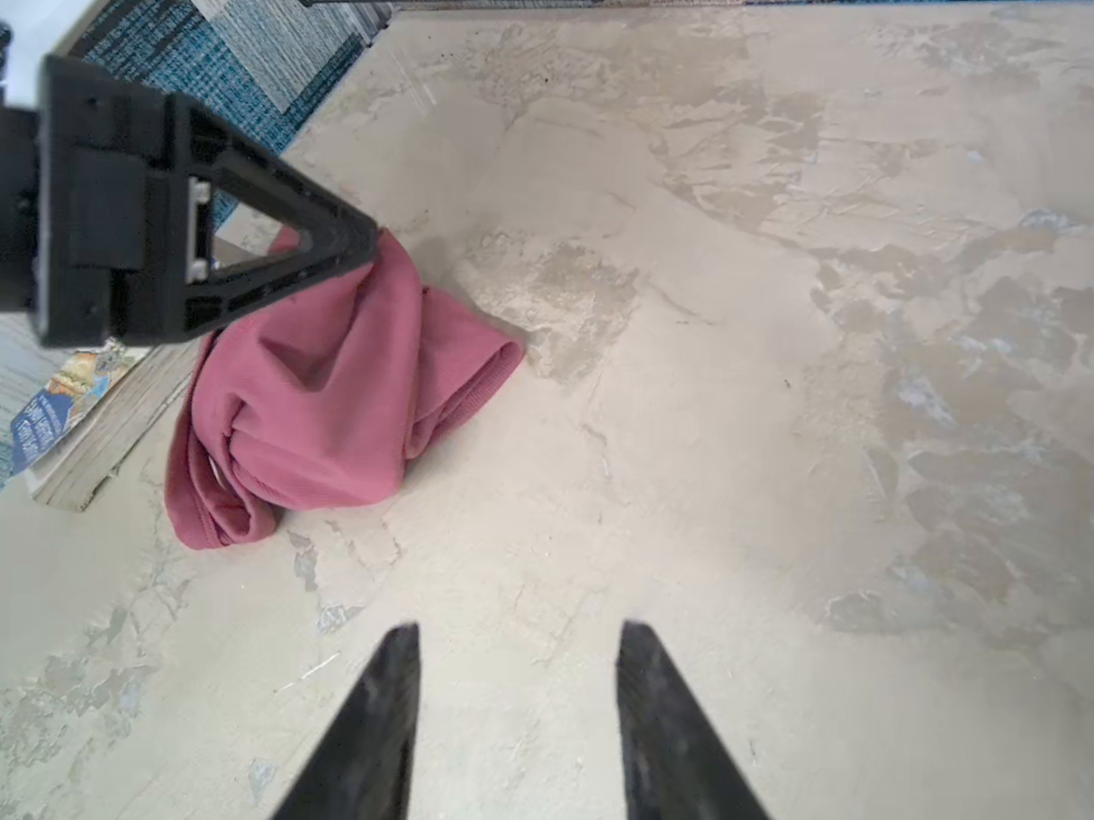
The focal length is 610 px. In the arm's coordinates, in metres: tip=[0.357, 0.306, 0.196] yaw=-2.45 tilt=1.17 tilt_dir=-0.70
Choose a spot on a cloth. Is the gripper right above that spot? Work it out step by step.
Cloth: pixel (339, 379)
Where the gripper would land: (703, 762)
Error right in the image ≈ -0.137 m
Error up in the image ≈ 0.148 m
Image right, in the arm's axes = (cos(yaw), sin(yaw)) = (cos(-2.45), sin(-2.45)) = (-0.770, -0.638)
Image up, in the arm's axes = (-sin(yaw), cos(yaw)) = (0.638, -0.770)
Move = error right × image right + error up × image up = -0.137 × (-0.770, -0.638) + 0.148 × (0.638, -0.770) = (0.200, -0.027) m
Goal = tip + move = (0.357, 0.306) + (0.200, -0.027) = (0.557, 0.279) m
Length of the move = √(0.200² + (-0.027)²) = 0.202 m
Lined up (within 0.02 m)? 0.202 ≥ 0.02, so no
